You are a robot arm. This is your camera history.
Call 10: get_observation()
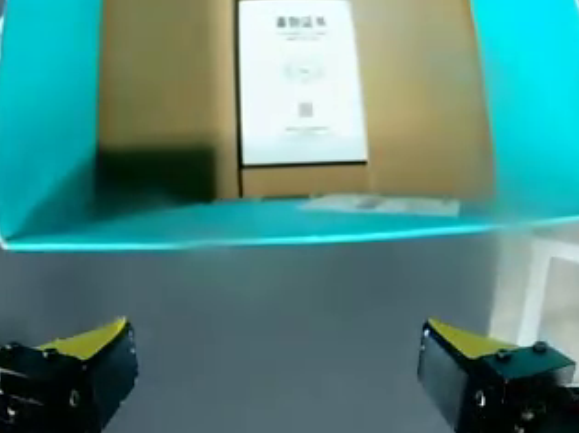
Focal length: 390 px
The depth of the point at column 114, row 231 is 22.2 cm.
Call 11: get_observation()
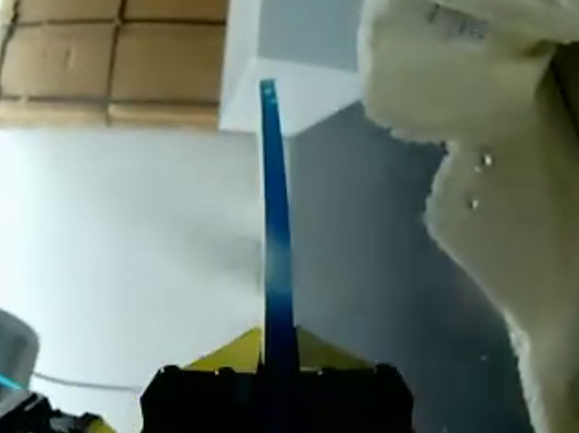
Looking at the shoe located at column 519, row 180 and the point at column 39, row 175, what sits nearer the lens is the shoe located at column 519, row 180.
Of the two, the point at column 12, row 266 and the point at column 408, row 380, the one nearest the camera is the point at column 408, row 380.
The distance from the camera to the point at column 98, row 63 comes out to 128.0 cm.
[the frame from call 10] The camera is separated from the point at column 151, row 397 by 35.9 cm.
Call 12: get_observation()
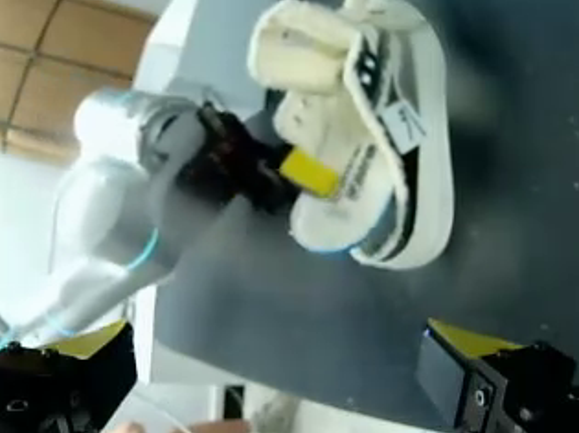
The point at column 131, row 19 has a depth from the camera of 154.1 cm.
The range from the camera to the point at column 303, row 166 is 27.4 cm.
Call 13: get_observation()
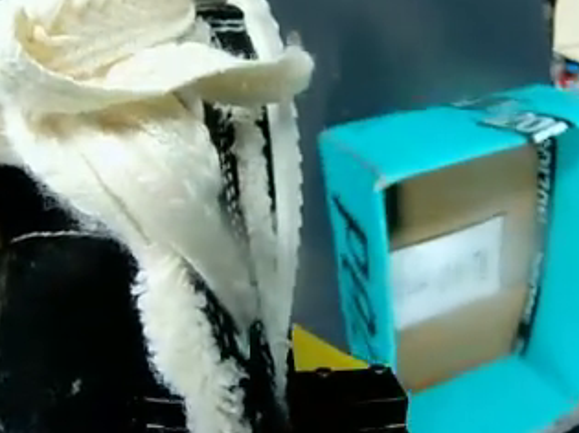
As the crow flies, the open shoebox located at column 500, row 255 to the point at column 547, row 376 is 21.2 cm.
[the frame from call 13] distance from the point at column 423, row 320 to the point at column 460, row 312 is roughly 5.5 cm
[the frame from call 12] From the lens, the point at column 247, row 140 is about 31.8 cm away.
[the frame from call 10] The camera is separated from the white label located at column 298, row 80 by 34.0 cm.
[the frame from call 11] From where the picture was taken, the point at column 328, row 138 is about 54.2 cm away.
